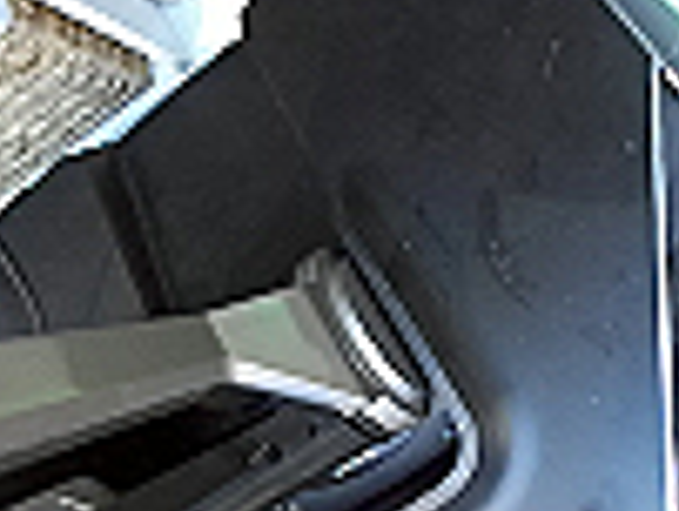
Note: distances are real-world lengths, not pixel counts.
**How far from the point at <635, 460> is the point at <534, 453>? Reply in plain English.**
About 5.9cm.

**how far away is the point at <534, 453> from the camera in this shot
Reply in plain English.**
It's about 35.8cm away.

**Would you say the point at <245, 393> is behind the point at <440, 77>, depth-wise, from the camera's view?**
nope

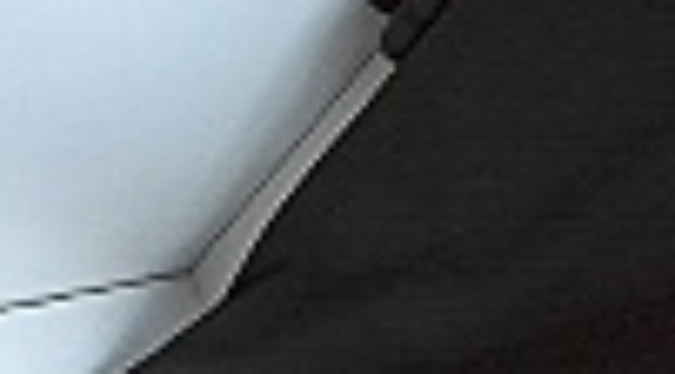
**How far from the point at <30, 343> is the point at <451, 16>? Reply in plain English.**
About 36.0cm.

**how far away is the point at <457, 3> from the camera in this shot
Reply in plain English.**
It's about 24.4cm away.

**Would you say the point at <524, 23> is behind the point at <103, 363>, depth-wise, from the camera's view?**
nope

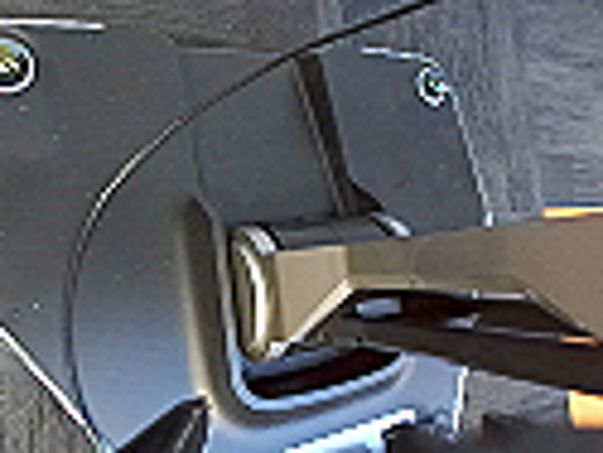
**How far from the point at <586, 103> is the point at <595, 171>? Reply in plain English.**
About 20.3cm.

**how far away is the point at <441, 383> from the camera in this shot
Reply in plain English.**
It's about 53.4cm away.

**Would you say the point at <50, 108> is behind the point at <586, 103>, depth-wise, from the camera's view?**
nope

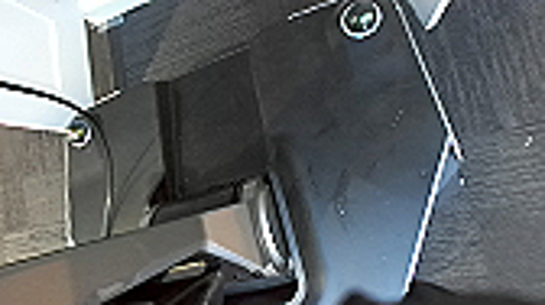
**How far from the point at <523, 163> is the point at <530, 189>? Reply in plain English.**
About 4.8cm.

**how far away is the point at <523, 163> from the camera in this shot
Reply in plain English.**
It's about 50.8cm away.

